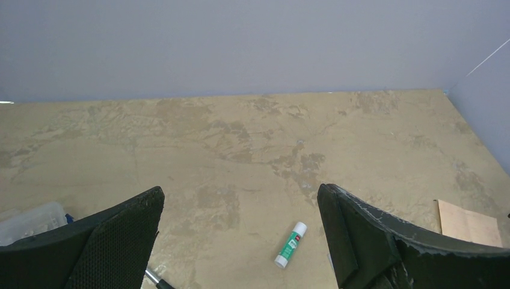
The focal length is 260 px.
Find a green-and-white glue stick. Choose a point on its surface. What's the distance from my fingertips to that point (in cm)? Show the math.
Where the fingertips would meet: at (245, 189), depth ≈ 14.8 cm
Green-and-white glue stick: at (282, 259), depth ≈ 41.1 cm
Forward = object depth − fingertip depth = 41.1 − 14.8 = 26.3 cm
Right of the fingertips ≈ 4.5 cm
Down from the fingertips ≈ 15.5 cm
Distance = √(forward² + right² + down²) = √(26.3² + 4.5² + 15.5²) = 30.9 cm
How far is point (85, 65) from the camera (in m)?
0.451
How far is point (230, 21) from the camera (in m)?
0.452
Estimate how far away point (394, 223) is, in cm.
9.3
